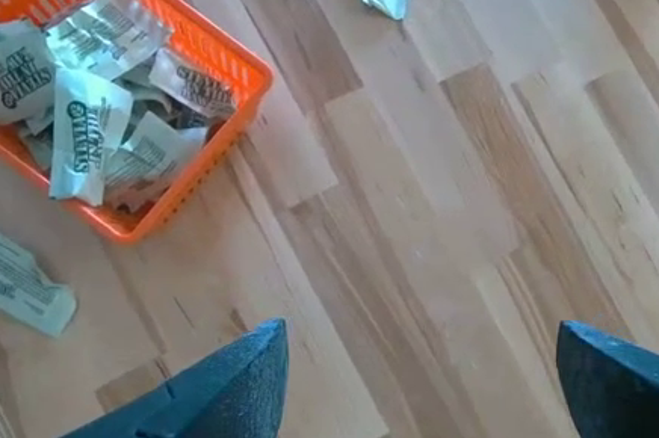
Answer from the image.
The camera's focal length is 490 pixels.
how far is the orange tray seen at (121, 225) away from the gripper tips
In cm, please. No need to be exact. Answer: I'd put it at 21 cm.
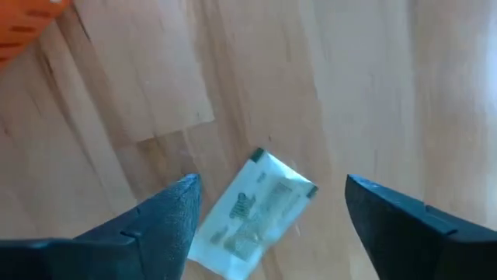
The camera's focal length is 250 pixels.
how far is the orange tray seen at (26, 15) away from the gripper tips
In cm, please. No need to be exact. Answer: I'd put it at 10 cm.
